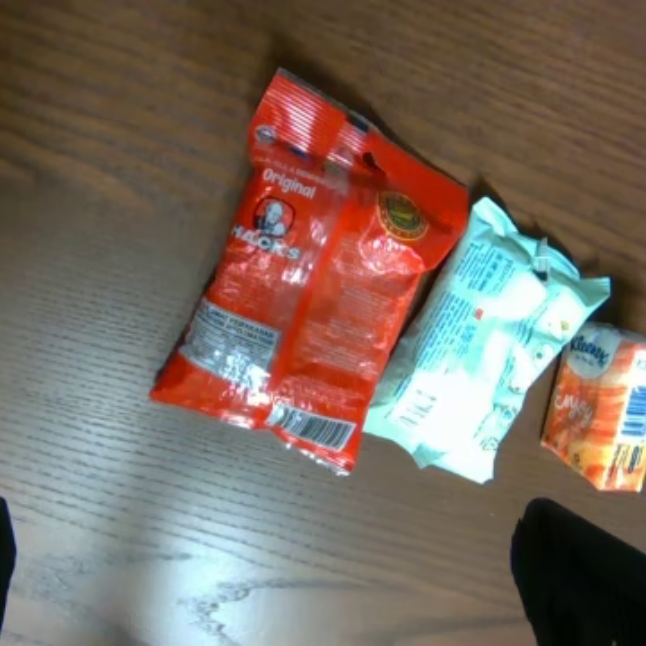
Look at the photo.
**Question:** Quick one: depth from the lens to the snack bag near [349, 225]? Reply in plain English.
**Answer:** The depth of the snack bag near [349, 225] is 0.259 m.

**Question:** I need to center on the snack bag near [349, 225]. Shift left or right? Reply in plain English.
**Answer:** Horizontally, the snack bag near [349, 225] is offset from the gripper to the right.

